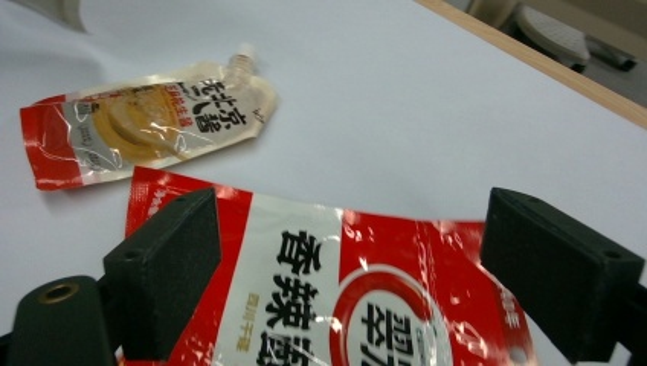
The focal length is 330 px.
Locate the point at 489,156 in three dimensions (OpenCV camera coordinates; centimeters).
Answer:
(13.4, -2.1, 26.5)

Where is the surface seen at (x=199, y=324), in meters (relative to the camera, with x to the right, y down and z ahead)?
(-0.055, 0.063, 0.147)

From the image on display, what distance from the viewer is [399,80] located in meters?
0.31

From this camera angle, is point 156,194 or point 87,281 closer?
point 87,281

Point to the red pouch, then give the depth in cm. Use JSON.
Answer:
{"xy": [336, 304], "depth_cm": 17.6}

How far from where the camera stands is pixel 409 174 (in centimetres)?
24.1

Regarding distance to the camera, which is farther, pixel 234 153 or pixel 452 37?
pixel 452 37

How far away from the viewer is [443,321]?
17.8 cm

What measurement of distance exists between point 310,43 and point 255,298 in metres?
0.26

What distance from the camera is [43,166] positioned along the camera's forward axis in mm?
188

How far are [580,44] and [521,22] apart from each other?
0.28 m

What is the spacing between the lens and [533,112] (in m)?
0.31

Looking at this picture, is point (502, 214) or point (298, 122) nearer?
point (502, 214)

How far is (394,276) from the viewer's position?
19.1 centimetres

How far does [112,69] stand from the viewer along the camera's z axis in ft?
0.87

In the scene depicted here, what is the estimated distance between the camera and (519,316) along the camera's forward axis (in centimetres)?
17.8

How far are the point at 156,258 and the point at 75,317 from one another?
0.02 metres

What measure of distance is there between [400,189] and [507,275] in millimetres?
144
